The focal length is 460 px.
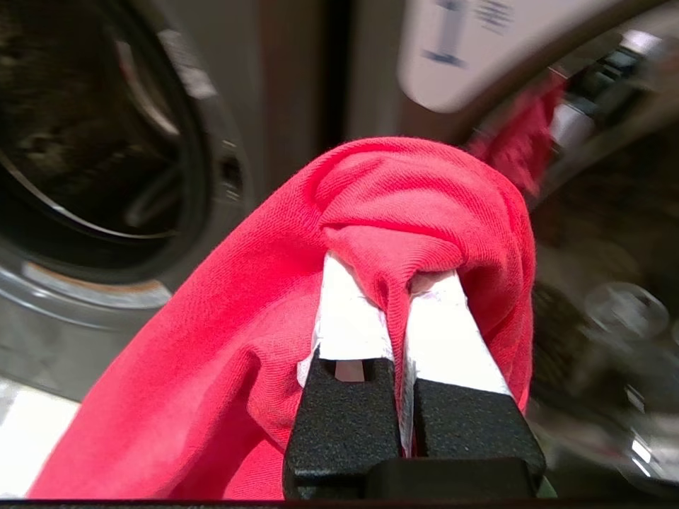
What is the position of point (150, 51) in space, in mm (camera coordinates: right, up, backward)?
(-186, 200, -456)

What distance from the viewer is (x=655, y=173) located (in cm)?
33.0

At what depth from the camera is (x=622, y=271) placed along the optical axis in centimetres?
38.9

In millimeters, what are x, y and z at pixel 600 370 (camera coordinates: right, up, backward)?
(271, -120, -469)

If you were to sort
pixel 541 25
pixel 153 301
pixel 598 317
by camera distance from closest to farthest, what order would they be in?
1. pixel 541 25
2. pixel 598 317
3. pixel 153 301

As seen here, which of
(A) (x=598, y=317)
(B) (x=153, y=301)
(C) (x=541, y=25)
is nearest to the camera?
(C) (x=541, y=25)

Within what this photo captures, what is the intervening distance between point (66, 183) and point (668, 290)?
0.870 meters

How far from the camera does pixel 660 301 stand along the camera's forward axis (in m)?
0.397

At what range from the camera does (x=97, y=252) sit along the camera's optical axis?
70.1cm

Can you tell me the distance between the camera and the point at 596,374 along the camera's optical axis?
0.476m

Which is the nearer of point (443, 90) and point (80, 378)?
point (443, 90)

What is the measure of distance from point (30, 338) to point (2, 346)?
0.321 feet

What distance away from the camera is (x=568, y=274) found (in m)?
0.407

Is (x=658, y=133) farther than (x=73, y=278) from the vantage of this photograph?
No

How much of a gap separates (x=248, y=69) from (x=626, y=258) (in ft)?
1.176

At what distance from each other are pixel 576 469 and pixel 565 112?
452 millimetres

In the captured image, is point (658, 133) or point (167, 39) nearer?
point (658, 133)

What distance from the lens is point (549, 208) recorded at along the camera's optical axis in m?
0.371

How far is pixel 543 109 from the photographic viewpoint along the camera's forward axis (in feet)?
1.059

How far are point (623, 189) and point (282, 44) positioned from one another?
0.971 feet

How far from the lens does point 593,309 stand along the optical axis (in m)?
0.424

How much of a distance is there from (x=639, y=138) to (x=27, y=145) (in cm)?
85.0

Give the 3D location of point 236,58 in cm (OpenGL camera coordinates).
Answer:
(-8.7, 16.7, -39.4)
